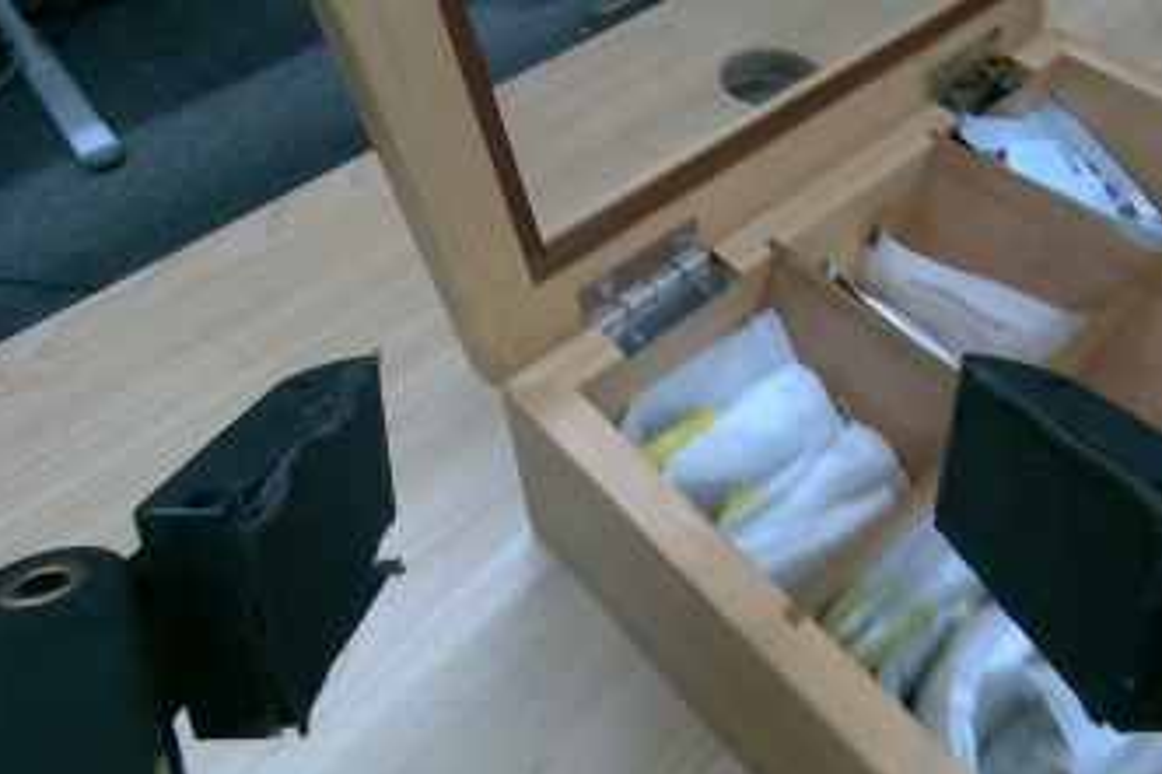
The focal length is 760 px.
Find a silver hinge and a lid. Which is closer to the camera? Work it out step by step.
Silver hinge: at (670, 278), depth ~ 19.0 cm
Lid: at (551, 169), depth ~ 32.9 cm
Depths: 19.0 < 32.9
Closer: silver hinge
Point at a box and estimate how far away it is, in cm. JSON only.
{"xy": [778, 180], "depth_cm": 20.5}
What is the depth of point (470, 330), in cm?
16.7
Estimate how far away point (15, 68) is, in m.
1.47
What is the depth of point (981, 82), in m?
0.24
